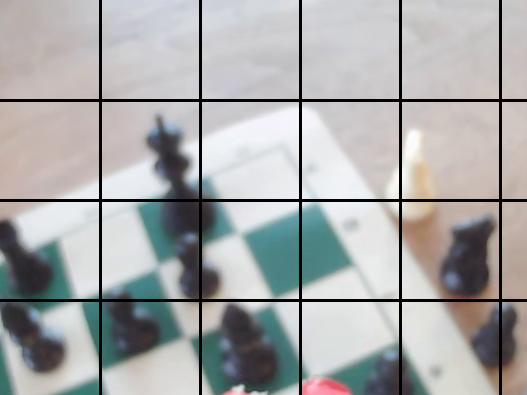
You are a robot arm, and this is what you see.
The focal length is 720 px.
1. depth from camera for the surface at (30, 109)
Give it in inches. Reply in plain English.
The surface at (30, 109) sits about 13.5 inches away.
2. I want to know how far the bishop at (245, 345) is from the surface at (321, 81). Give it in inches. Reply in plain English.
My estimate is 5.7 inches.
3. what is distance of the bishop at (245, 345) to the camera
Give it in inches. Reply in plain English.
9.3 inches, roughly.
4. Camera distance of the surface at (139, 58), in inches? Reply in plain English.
It's about 13.9 inches away.
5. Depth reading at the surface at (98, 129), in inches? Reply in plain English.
Around 12.9 inches.
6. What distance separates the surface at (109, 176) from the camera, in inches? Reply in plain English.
12.2 inches or so.
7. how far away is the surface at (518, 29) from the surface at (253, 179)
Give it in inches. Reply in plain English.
About 6.6 inches apart.
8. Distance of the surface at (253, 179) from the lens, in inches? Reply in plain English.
Its depth is about 11.9 inches.
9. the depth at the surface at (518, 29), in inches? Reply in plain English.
Estimated at 13.6 inches.
